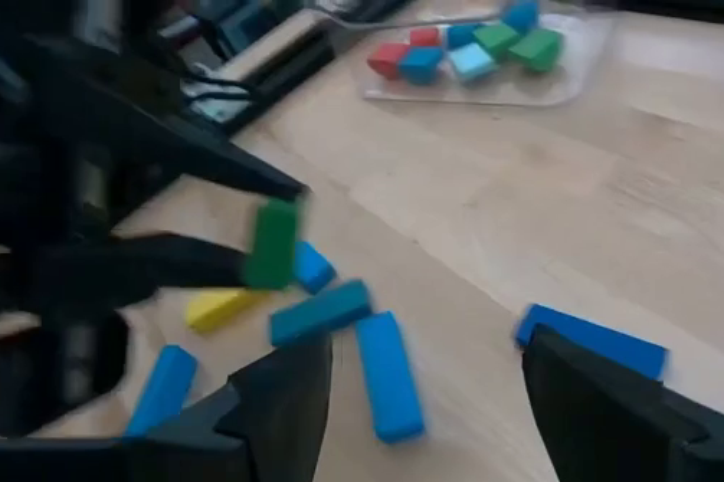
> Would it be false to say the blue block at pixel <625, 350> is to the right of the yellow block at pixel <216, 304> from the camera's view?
no
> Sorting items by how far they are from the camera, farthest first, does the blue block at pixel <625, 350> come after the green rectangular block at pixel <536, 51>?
yes
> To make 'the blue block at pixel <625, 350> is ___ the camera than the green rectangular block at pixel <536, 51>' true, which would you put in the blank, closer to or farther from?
closer to
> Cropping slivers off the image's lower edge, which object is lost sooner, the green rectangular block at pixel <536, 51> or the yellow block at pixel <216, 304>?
the yellow block
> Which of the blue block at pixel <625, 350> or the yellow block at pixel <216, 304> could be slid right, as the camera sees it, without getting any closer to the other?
the blue block
